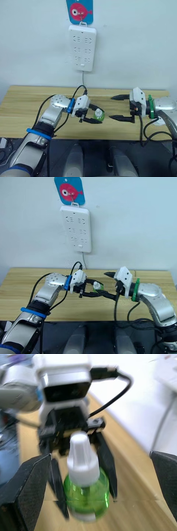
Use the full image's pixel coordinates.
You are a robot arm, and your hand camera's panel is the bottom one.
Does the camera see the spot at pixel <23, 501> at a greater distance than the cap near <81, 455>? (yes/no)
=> No
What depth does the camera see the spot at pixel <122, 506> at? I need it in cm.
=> Approx. 25 cm
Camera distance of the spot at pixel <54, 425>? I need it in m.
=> Approx. 0.15 m
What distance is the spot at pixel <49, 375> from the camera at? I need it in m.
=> Approx. 0.11 m
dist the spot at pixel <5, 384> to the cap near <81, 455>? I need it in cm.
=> Approx. 18 cm
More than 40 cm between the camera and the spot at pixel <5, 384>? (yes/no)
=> No
